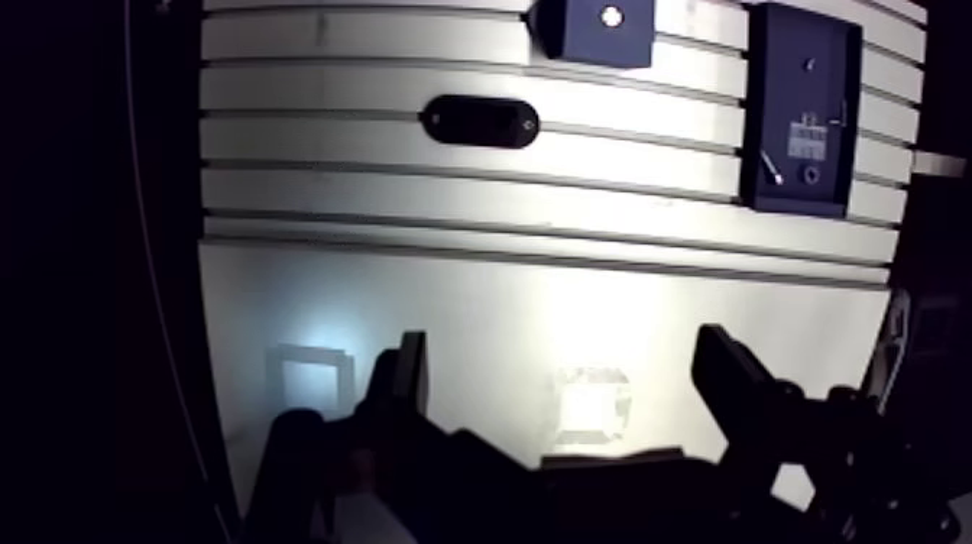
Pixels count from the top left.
Tell me the actual length of the black oval fixture at x=479, y=120.
Approximately 109 mm.
What's the range from the camera to the table at x=433, y=203?
Approximately 517 mm.
Camera-to-black oval fixture at x=479, y=120 range?
Approximately 477 mm.
distance the blue-grey block at x=579, y=38 and the dark blue tray at x=800, y=60
Approximately 260 mm.
